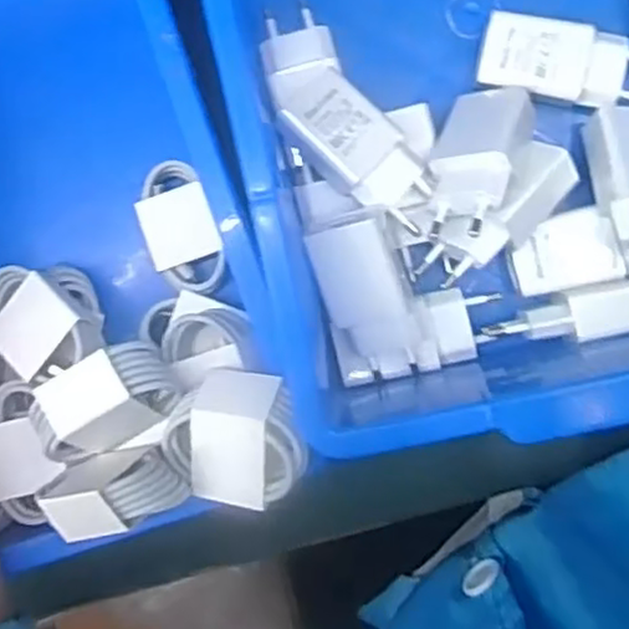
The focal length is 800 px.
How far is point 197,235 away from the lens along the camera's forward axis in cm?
38.5

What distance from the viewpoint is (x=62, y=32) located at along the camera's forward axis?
15.85 inches

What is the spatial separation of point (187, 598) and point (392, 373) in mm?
506

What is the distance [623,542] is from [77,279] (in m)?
0.266

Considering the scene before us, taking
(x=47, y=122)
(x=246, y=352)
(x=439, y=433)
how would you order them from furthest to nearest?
(x=47, y=122)
(x=246, y=352)
(x=439, y=433)

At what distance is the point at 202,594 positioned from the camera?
0.801m

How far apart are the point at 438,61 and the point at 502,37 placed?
0.109 feet

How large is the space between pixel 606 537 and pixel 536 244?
0.128 m

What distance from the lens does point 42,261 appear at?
40.9 centimetres

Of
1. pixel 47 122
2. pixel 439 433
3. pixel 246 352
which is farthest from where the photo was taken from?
pixel 47 122

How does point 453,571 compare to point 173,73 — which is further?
point 453,571

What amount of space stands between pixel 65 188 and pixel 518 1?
25.1 cm

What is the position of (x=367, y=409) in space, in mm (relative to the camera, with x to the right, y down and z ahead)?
(24, 44, 386)

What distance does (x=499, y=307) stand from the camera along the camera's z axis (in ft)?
1.334

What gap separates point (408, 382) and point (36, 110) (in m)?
0.237

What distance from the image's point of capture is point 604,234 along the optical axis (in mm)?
377

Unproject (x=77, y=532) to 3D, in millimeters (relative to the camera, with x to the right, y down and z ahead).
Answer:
(-102, 92, 346)

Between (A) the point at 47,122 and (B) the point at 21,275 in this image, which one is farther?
(A) the point at 47,122

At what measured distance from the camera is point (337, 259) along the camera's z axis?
1.160 feet

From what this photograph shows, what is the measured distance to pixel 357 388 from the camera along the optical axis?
1.274 feet

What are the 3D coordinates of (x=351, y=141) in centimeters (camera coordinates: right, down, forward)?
(1.6, -7.8, 35.4)

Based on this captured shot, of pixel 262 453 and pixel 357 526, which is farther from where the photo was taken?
pixel 357 526

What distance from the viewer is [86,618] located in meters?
0.863
